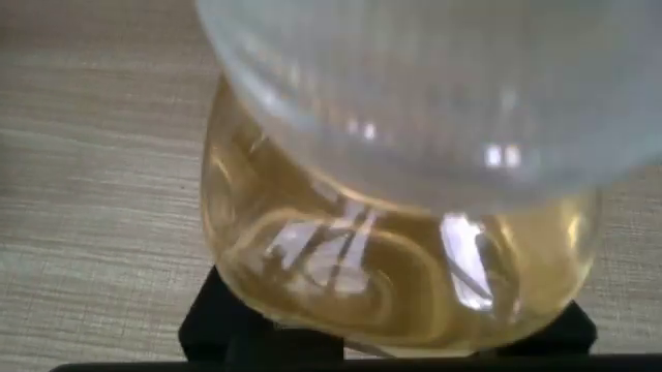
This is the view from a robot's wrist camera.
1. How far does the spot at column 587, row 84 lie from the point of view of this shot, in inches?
8.2 in
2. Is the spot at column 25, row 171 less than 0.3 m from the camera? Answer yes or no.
yes
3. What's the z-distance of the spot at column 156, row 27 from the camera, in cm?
24.9 cm
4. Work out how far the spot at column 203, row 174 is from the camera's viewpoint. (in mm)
196 mm
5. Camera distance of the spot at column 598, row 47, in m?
0.212 m
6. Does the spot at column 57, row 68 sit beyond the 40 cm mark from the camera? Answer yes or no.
no
